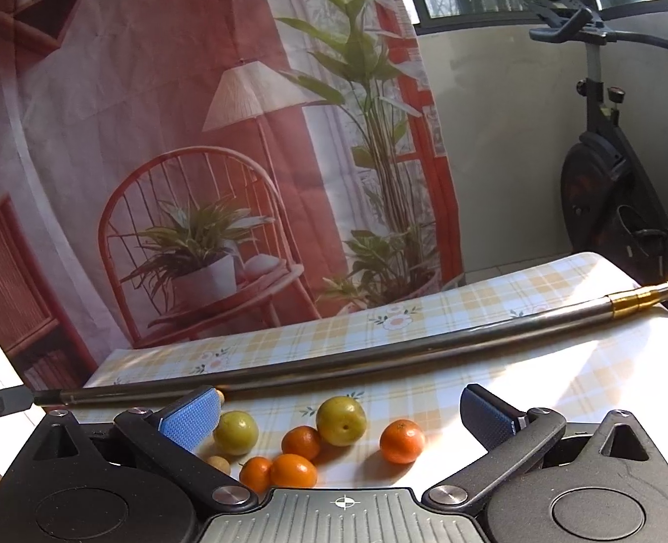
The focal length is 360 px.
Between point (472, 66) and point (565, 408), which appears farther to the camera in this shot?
point (472, 66)

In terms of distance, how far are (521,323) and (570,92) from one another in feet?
4.151

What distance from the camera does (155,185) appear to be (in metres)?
0.663

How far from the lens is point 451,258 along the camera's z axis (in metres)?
1.062

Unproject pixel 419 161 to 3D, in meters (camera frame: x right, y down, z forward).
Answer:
(0.223, -0.293, 0.929)

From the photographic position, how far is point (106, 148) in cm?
59.5

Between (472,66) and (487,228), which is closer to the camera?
(472,66)

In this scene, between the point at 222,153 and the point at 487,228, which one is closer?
the point at 222,153

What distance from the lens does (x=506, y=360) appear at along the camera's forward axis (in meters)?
0.347

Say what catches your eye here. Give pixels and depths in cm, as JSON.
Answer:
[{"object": "pole", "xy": [407, 350], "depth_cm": 37.9}, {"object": "tabletop", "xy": [579, 399], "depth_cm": 26.6}]

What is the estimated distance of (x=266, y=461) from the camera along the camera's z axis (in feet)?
0.960

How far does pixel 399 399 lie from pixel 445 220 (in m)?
0.753

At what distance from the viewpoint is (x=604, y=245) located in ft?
3.025

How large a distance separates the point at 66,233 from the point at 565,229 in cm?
163.6

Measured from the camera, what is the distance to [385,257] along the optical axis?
95.7 cm

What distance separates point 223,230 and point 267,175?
5.93 inches

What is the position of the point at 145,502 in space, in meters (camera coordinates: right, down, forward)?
(-0.033, 0.039, 0.048)

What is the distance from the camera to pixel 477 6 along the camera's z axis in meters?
1.131
